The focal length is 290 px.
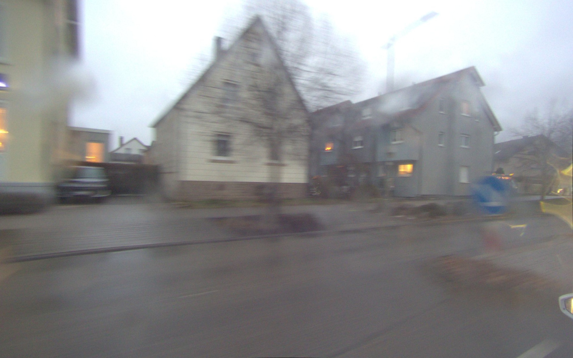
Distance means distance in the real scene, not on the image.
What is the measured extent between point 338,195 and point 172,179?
955 centimetres

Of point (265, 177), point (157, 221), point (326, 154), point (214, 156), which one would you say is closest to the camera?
point (157, 221)

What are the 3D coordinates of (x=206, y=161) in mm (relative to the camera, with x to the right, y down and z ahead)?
(-4237, -991, 15128)

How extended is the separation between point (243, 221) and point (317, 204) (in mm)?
6563

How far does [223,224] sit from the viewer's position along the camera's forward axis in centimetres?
903

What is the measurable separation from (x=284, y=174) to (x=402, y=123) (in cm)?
1188

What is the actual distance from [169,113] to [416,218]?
13.6 m

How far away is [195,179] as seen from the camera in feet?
48.8

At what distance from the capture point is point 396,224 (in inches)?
428

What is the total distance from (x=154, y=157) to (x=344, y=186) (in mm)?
13535

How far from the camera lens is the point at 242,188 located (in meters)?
16.3

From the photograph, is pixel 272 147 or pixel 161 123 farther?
pixel 161 123

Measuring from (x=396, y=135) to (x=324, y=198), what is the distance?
10920 millimetres

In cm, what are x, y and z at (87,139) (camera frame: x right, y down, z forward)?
(-1475, -293, 2160)

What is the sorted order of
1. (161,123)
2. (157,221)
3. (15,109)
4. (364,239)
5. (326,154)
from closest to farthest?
(364,239)
(157,221)
(326,154)
(15,109)
(161,123)

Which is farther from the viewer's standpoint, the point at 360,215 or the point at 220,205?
the point at 220,205

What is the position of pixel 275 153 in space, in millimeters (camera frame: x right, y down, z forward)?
(-465, -903, 9980)

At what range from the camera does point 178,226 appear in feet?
28.0

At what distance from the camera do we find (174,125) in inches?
586

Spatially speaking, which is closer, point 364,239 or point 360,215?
point 364,239

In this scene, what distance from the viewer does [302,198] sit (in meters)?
17.4

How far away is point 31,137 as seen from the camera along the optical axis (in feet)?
37.5

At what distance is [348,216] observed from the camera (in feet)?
38.4
